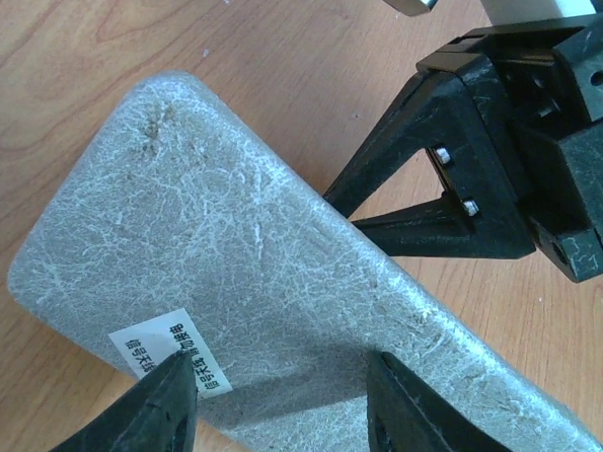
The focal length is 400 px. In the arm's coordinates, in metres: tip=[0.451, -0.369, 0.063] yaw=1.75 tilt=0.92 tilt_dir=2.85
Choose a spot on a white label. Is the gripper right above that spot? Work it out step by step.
White label: pixel (144, 343)
Where the gripper would land: (271, 377)
Error right in the image ≈ -0.030 m
Error up in the image ≈ 0.008 m
Image right, in the arm's axes = (cos(yaw), sin(yaw)) = (cos(1.75), sin(1.75)) = (-0.178, 0.984)
Image up, in the arm's axes = (-sin(yaw), cos(yaw)) = (-0.984, -0.178)
Move = error right · image right + error up · image up = -0.030 · (-0.178, 0.984) + 0.008 · (-0.984, -0.178) = (-0.003, -0.031) m
Goal = tip + move = (0.451, -0.369) + (-0.003, -0.031) = (0.448, -0.400) m
Length of the move = √((-0.003)² + (-0.031)²) = 0.031 m
Lined up (within 0.02 m)? 0.031 ≥ 0.02, so no
